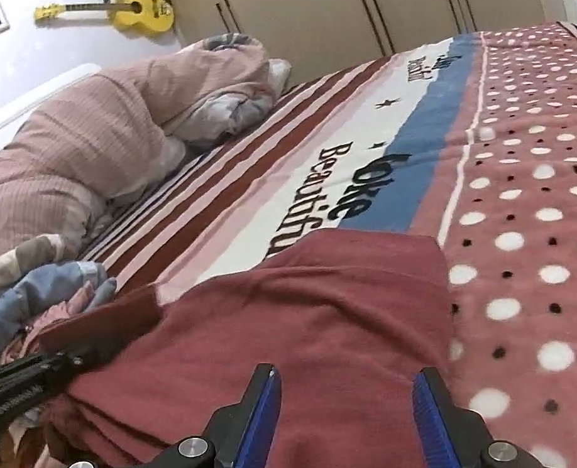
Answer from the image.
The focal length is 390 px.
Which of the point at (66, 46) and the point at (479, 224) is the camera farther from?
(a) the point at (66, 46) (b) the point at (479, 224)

a

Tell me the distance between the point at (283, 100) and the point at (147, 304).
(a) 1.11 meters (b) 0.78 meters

a

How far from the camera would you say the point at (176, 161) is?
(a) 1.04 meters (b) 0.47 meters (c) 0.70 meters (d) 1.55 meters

a

